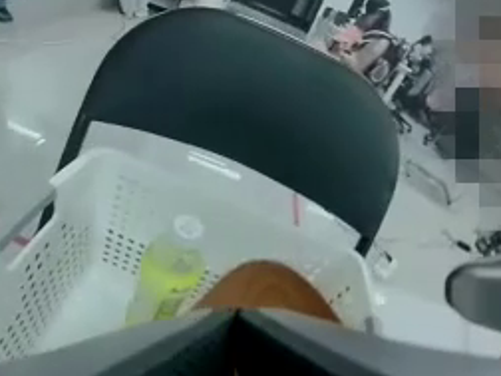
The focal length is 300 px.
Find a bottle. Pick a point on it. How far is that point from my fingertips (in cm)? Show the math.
Where the fingertips would meet: pixel (251, 299), depth ~ 11.0 cm
Bottle: pixel (173, 269), depth ~ 27.6 cm
Ahead = object depth - fingertip depth = 27.6 - 11.0 = 16.6 cm
Right of the fingertips ~ -6.3 cm
Down from the fingertips ~ 5.1 cm
Straight-line distance = sqrt(ahead**2 + right**2 + down**2) = sqrt(16.6**2 + (-6.3)**2 + 5.1**2) = 18.5 cm
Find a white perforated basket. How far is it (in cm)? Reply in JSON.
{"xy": [2, 307], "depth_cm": 21.0}
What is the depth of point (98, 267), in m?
0.410
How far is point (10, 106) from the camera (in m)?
1.269
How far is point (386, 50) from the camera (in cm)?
197.9
